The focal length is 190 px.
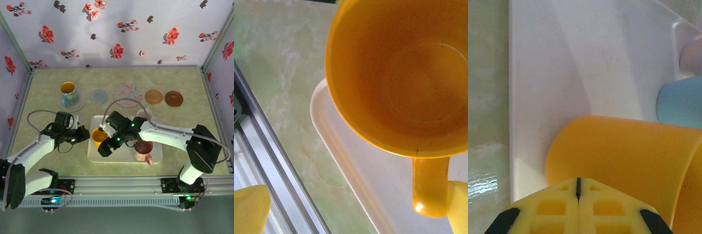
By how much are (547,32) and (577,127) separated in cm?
7.2

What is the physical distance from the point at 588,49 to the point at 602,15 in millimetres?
37

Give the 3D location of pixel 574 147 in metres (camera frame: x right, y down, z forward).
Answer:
(-0.007, 0.021, 0.127)

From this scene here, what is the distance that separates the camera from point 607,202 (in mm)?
72

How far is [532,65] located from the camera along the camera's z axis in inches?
5.20

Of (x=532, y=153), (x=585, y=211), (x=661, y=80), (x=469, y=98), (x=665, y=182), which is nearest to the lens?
(x=585, y=211)

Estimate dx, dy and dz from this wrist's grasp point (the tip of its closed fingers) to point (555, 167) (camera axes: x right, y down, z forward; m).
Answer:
(-0.017, 0.005, 0.037)

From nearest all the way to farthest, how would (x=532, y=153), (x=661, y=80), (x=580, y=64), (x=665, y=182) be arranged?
(x=665, y=182)
(x=532, y=153)
(x=580, y=64)
(x=661, y=80)

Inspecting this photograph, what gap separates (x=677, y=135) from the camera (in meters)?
0.101

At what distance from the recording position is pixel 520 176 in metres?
0.134

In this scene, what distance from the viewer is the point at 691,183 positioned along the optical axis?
0.449 ft

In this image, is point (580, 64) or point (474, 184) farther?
point (580, 64)

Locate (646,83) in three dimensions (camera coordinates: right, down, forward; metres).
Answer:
(0.074, -0.041, 0.236)

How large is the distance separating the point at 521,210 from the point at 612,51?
165 mm

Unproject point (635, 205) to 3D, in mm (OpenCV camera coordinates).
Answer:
(17, 30, 66)

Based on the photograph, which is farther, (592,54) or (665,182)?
(592,54)

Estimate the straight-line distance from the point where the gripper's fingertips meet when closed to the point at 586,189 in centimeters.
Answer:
1.8

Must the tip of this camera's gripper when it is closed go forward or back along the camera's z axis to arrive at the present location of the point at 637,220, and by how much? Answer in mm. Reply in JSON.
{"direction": "back", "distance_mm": 38}

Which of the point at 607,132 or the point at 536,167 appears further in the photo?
the point at 536,167

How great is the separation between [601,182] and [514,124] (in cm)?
6.6

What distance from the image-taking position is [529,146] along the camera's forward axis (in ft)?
0.449

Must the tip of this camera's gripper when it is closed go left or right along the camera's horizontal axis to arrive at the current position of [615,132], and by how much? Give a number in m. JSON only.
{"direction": "right", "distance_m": 0.022}

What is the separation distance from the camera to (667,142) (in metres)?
0.099

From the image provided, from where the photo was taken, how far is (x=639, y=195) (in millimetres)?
90

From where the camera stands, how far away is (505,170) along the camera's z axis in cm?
13.1

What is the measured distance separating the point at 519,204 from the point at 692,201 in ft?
0.401

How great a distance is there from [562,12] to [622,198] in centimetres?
13.6
